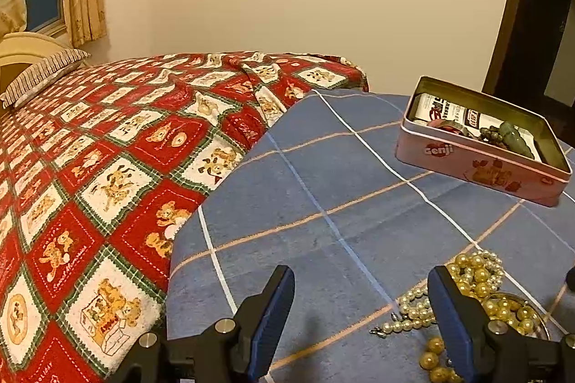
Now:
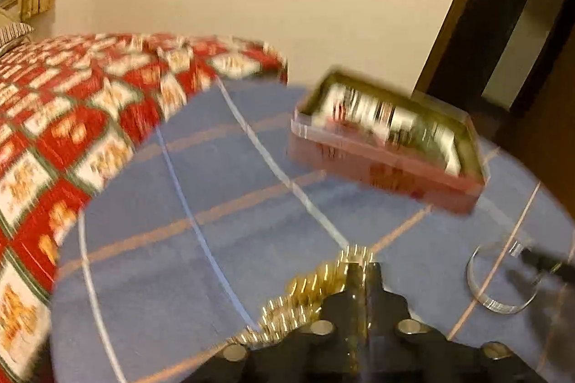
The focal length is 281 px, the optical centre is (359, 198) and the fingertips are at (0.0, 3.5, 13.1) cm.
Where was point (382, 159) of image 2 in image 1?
[484, 156]
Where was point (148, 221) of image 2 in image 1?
[277, 214]
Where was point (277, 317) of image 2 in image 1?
[418, 303]
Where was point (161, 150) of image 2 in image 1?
[277, 152]
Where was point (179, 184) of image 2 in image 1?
[302, 181]
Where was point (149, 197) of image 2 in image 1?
[273, 193]
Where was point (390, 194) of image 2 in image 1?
[489, 188]
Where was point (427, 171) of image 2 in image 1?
[522, 166]
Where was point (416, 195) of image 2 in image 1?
[511, 188]
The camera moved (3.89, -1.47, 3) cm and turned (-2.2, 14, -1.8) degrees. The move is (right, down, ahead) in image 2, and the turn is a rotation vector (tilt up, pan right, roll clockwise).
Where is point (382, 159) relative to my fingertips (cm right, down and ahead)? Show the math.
Same point in image 1: (484, 156)
Lens distortion: too large to triangulate
Depth by eye ~ 24.7 cm
Right of the camera = (x - centre x) * depth / focal length = (382 - 359) * 24.7 / 281 = 2.0 cm
Down from the camera = (y - centre y) * depth / focal length = (159 - 198) * 24.7 / 281 = -3.4 cm
From the fingertips = (right, down, depth) - fingertips = (2.0, -3.4, 24.7) - (0.0, 3.5, 13.1) = (2.0, -6.9, 11.6) cm
If I closed now, would that point be between the fingertips? no
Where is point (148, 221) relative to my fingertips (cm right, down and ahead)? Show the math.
Same point in image 1: (277, 214)
Lens distortion: too large to triangulate
Depth by eye ~ 16.0 cm
Right of the camera ~ -15.3 cm
Down from the camera ~ 1.7 cm
From the fingertips = (right, down, depth) - fingertips = (-15.3, 1.7, 16.0) - (0.0, 3.5, 13.1) = (-15.3, -1.8, 2.9) cm
If I closed now, would that point be between the fingertips? no
